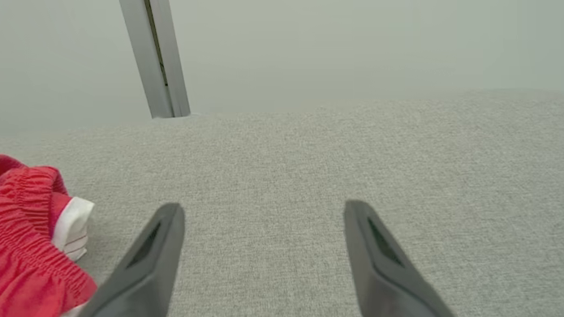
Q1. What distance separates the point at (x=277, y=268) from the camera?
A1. 227 mm, roughly.

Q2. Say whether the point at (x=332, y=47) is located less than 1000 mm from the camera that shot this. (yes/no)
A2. Yes

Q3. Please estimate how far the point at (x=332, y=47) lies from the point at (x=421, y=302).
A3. About 662 mm apart.

